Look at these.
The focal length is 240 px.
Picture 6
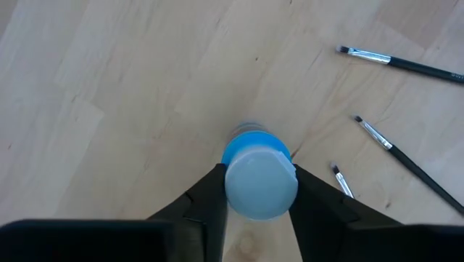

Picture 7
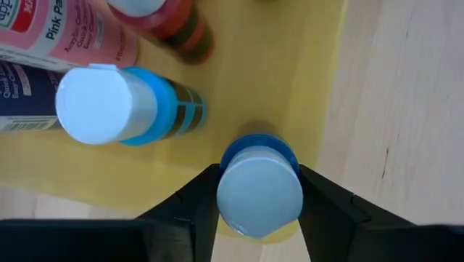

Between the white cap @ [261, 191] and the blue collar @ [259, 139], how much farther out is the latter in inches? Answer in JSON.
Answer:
{"value_in": 0.9}
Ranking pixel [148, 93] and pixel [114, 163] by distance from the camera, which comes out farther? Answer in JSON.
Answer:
{"value": "pixel [114, 163]"}
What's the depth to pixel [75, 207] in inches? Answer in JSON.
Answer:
{"value_in": 7.4}
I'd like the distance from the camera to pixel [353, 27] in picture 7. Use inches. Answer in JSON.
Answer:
{"value_in": 6.2}
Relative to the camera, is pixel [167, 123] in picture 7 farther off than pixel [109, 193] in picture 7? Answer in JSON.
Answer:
{"value": false}
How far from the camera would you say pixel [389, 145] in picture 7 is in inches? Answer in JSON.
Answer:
{"value_in": 6.4}
